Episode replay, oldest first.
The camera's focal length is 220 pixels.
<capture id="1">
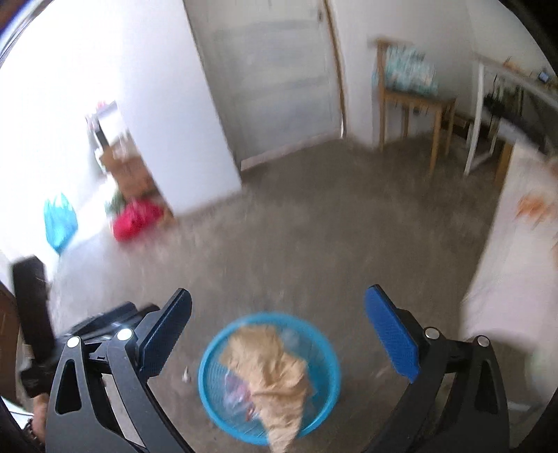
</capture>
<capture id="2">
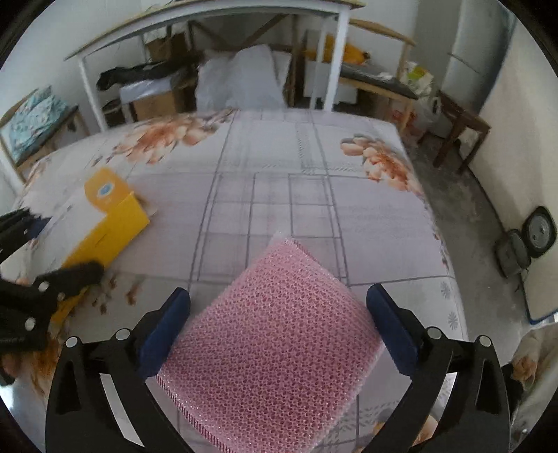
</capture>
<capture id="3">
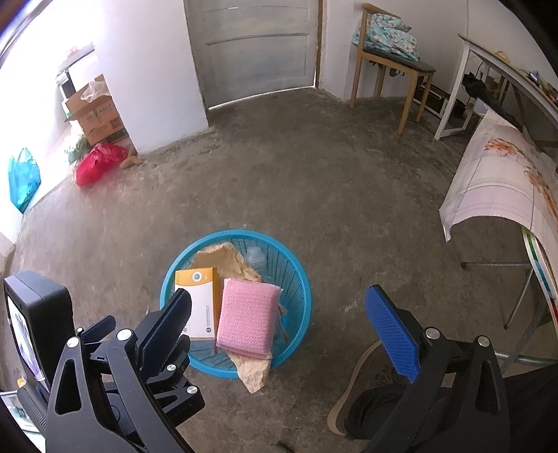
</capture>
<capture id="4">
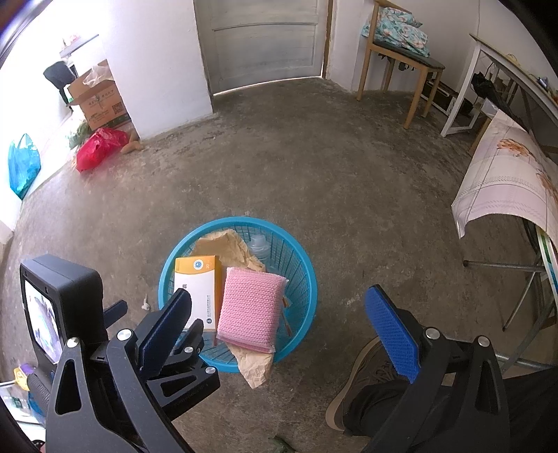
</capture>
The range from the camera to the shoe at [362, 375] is 374 mm.
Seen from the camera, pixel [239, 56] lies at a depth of 908 mm.
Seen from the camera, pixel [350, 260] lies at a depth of 567 mm.
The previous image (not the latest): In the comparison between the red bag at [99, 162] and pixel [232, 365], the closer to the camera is pixel [232, 365].
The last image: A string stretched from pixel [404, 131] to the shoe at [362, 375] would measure 1125 mm.
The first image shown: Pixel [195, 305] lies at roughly 665 mm from the camera.
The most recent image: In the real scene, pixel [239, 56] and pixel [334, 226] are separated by 1089 mm, point to point.
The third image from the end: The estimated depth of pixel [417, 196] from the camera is 185 mm.
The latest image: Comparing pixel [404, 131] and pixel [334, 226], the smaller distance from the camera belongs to pixel [334, 226].
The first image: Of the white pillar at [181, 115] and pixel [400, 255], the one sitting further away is the white pillar at [181, 115].
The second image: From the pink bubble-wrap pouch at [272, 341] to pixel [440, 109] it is 1494 mm.
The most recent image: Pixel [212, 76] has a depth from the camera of 949 mm.
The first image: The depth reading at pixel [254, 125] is 1159 mm.
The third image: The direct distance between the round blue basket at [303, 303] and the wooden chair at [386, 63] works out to 1128 mm.
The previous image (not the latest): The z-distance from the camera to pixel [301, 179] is 765 mm.
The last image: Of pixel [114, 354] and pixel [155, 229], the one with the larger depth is pixel [155, 229].
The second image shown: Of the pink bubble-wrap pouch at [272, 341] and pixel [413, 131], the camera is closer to the pink bubble-wrap pouch at [272, 341].
